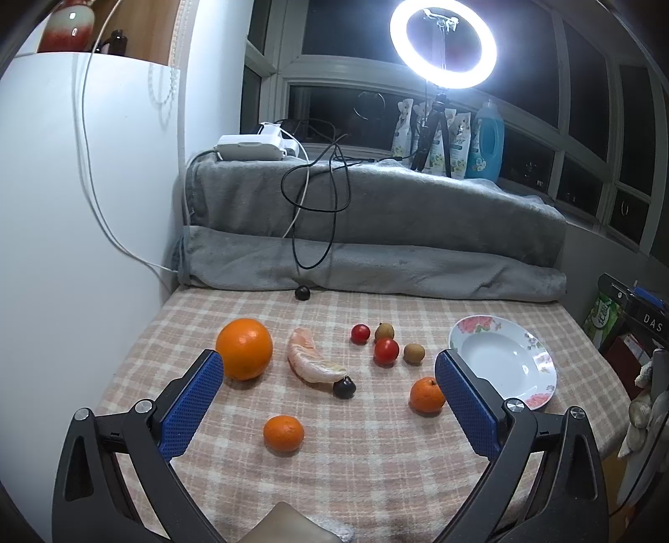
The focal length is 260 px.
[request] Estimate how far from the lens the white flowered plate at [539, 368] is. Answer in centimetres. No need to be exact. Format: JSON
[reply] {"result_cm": 25}
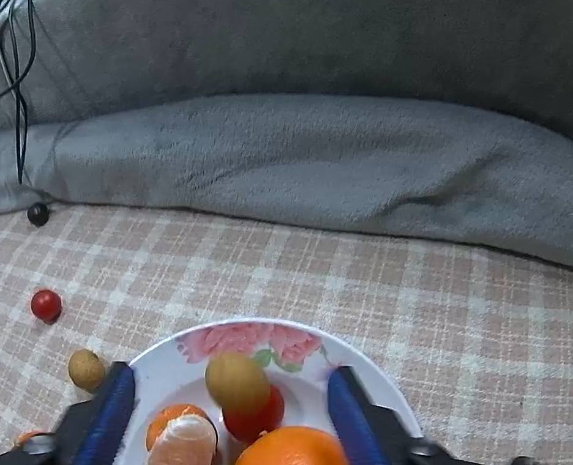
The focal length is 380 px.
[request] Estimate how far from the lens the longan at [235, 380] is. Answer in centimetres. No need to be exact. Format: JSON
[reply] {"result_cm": 15}
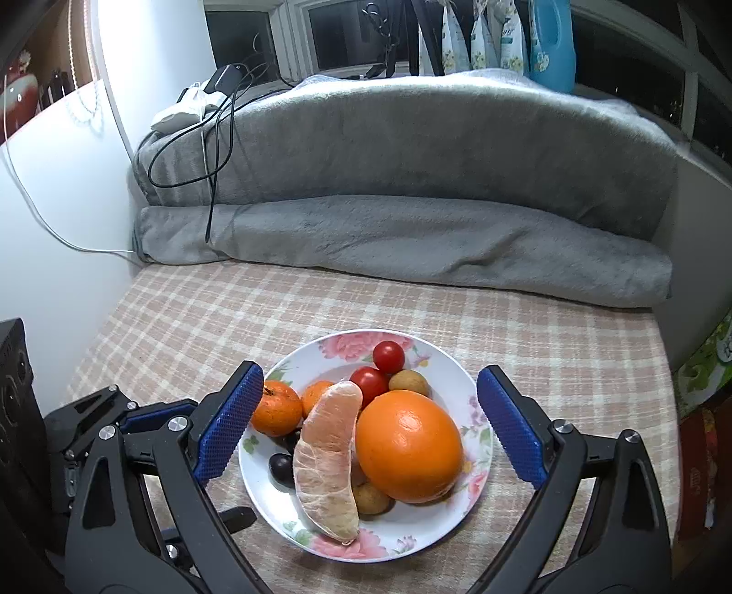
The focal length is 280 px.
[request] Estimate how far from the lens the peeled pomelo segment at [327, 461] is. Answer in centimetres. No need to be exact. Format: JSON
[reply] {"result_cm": 15}
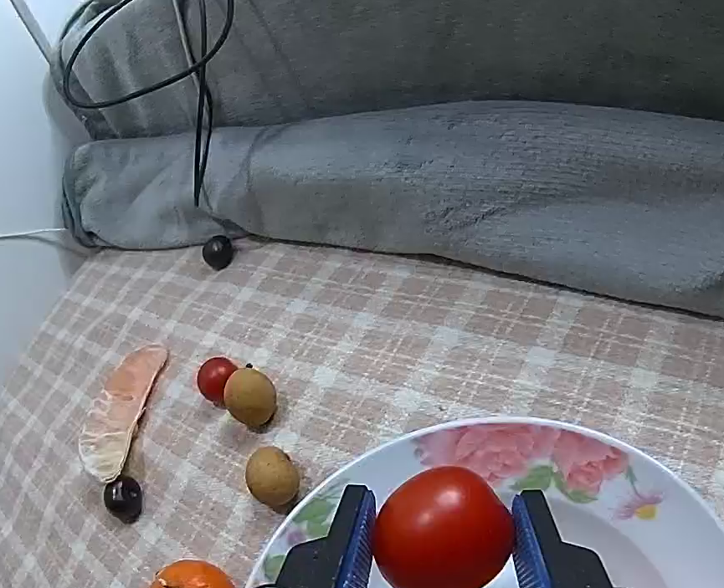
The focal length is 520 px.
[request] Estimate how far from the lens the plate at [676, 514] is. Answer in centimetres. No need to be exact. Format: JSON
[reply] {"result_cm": 13}
